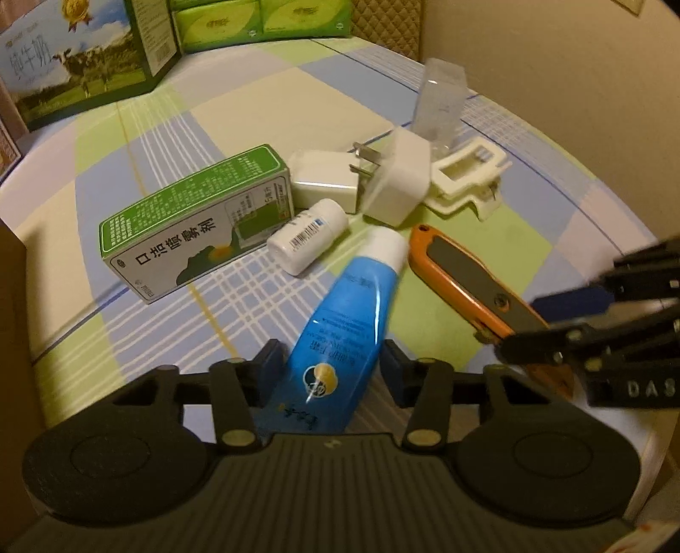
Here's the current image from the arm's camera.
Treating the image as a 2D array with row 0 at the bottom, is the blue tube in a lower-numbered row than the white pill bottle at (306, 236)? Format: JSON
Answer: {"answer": "yes"}
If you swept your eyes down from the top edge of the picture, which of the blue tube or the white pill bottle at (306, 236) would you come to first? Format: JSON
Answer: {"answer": "the white pill bottle"}
